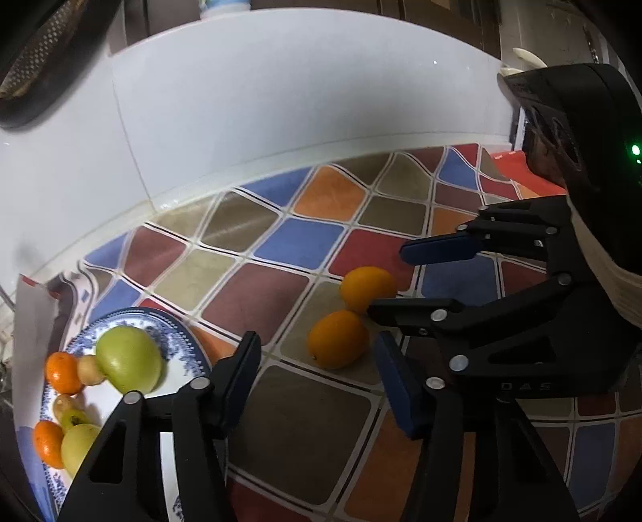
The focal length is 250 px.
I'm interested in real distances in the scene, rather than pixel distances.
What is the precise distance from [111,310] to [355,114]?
366 millimetres

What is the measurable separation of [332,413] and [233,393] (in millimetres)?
68

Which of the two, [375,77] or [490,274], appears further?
[375,77]

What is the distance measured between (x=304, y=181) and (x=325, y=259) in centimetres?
10.5

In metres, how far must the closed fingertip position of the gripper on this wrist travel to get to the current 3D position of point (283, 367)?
0.03

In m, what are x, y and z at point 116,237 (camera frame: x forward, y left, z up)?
(0.209, 0.229, 0.040)

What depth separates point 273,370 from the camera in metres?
0.14

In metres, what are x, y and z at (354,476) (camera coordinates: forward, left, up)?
(0.092, -0.018, -0.103)

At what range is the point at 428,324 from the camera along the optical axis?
10.0cm

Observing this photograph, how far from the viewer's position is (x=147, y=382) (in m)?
0.12

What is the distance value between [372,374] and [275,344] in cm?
6.5

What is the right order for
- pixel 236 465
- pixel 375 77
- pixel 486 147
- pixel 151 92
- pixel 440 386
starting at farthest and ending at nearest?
pixel 486 147
pixel 375 77
pixel 151 92
pixel 236 465
pixel 440 386

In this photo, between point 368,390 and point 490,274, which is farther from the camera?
point 490,274

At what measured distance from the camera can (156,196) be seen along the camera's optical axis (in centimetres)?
22.9

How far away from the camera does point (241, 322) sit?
0.559 ft

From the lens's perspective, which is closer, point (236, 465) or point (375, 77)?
point (236, 465)

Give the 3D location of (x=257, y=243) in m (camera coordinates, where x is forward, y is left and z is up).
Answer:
(0.238, 0.060, 0.029)

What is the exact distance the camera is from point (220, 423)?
61 millimetres

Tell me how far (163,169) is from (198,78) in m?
0.11

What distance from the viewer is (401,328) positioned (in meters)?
0.11

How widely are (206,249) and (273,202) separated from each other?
0.291 ft

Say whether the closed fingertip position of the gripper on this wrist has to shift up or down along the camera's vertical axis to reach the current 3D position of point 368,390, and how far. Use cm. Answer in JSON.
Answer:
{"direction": "down", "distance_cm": 3.2}

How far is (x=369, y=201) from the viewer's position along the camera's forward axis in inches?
10.92

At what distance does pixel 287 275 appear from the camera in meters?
0.20

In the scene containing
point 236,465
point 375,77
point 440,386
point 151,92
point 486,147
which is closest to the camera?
point 440,386

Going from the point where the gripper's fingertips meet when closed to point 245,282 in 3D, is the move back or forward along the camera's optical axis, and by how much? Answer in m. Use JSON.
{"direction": "forward", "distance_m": 0.069}

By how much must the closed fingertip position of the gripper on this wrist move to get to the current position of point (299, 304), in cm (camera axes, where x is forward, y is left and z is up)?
(4.8, 1.4, 1.2)
